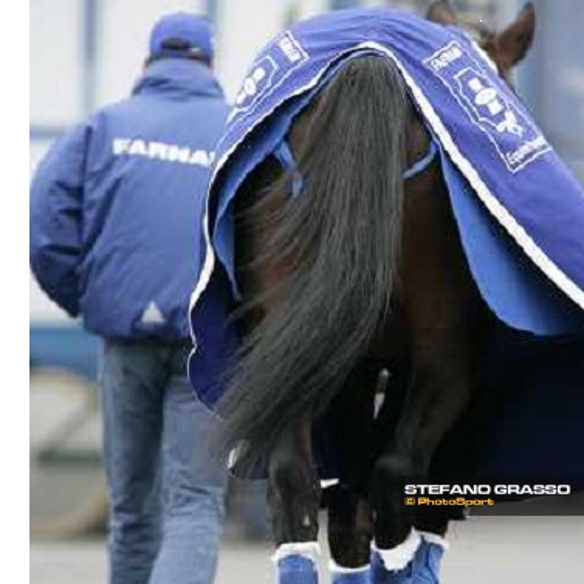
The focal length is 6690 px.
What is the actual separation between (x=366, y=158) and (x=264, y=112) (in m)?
0.30

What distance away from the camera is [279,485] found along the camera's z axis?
48.6 feet

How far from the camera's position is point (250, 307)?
49.5ft

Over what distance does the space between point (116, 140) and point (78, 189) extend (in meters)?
0.22

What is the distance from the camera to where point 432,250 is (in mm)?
15273

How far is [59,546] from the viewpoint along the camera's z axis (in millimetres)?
29047

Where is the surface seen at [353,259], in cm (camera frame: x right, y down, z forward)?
(14, -7, 1473)

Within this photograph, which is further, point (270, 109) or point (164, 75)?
point (164, 75)

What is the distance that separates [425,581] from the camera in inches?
635

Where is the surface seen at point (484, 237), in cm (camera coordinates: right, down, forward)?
(43, -12, 1515)

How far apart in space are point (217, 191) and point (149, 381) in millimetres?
3252

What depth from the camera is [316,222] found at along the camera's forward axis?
584 inches

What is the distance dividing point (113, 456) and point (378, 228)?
393cm

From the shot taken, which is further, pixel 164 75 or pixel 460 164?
pixel 164 75

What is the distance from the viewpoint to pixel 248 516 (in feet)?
105

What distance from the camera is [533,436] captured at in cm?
1631

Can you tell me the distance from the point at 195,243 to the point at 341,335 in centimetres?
375

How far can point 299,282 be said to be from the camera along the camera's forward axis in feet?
48.7

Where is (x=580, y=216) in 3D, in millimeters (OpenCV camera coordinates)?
(665, -175, 15435)

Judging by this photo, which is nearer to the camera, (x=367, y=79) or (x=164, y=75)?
(x=367, y=79)

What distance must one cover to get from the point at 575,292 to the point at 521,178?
293 mm
